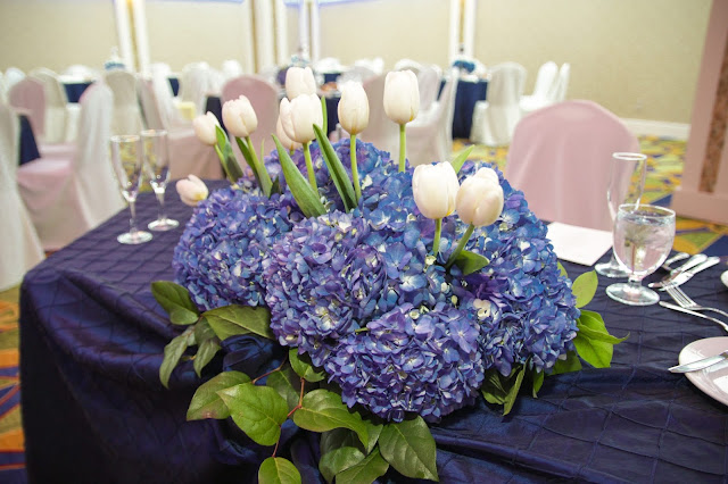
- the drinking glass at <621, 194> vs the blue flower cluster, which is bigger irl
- That would be the blue flower cluster.
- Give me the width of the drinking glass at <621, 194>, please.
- My estimate is 0.06 m.
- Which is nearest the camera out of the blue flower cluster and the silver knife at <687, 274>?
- Pretty sure it's the blue flower cluster.
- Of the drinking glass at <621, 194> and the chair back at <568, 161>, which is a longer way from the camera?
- The chair back sits farther back.
